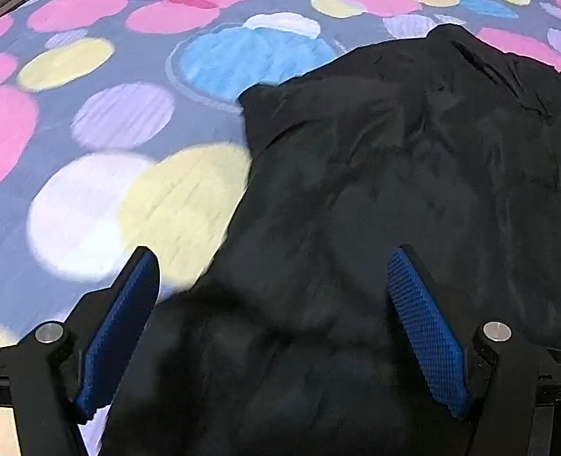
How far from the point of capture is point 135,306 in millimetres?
99

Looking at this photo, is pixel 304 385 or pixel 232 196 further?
pixel 232 196

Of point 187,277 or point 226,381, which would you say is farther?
point 187,277

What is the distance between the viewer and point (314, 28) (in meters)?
0.367

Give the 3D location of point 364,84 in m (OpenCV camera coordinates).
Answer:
(0.050, -0.084, 0.220)

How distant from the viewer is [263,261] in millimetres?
156

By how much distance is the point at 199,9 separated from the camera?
39.6 cm

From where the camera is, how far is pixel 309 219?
0.171 metres

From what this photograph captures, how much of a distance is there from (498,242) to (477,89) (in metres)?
0.138

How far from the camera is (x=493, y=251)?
0.167m

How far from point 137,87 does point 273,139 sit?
0.153 meters

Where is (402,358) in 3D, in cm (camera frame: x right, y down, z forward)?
(4.5, 5.1, 14.0)

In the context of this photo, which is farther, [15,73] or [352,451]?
[15,73]

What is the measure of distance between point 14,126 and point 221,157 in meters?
0.173

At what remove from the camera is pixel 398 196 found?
7.22 inches

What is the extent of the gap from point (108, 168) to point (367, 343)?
18.1cm

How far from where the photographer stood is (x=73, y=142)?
0.791 ft
